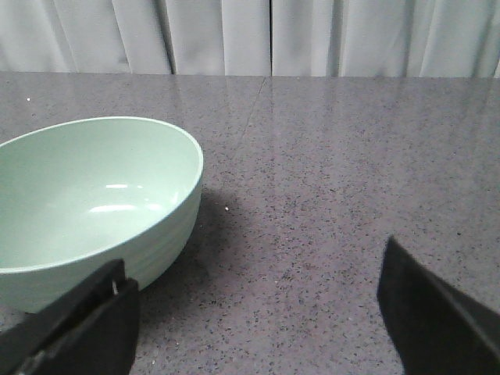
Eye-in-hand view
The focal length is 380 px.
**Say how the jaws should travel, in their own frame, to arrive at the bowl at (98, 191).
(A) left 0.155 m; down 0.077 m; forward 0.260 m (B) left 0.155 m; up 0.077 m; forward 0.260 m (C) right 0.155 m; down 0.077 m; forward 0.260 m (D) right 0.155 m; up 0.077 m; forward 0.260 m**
A

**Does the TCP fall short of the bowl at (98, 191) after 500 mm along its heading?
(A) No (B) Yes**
A

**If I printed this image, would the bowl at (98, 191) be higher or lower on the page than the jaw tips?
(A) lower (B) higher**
B

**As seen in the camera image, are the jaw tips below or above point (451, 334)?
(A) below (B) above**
B

